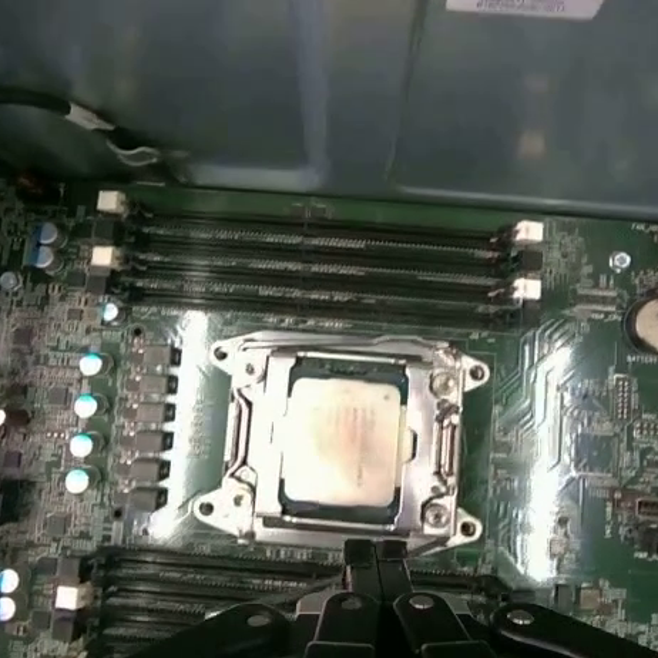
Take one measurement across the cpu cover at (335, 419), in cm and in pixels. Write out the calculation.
True size ≈ 7.5 cm
Edges: (328, 547), (341, 335)
Apparent size = √((341 − 328)² + (547 − 335)²) = 212 px
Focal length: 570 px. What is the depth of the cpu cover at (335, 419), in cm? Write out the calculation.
Depth = focal length × true size / apparent size = 570 × 7.5 / 212 = 20.2 cm
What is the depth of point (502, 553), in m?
0.20
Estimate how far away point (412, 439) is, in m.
0.20
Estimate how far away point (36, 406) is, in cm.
20.6
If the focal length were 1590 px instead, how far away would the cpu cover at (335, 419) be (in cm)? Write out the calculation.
Depth = focal length × true size / apparent size = 1590 × 7.5 / 212 = 56.2 cm
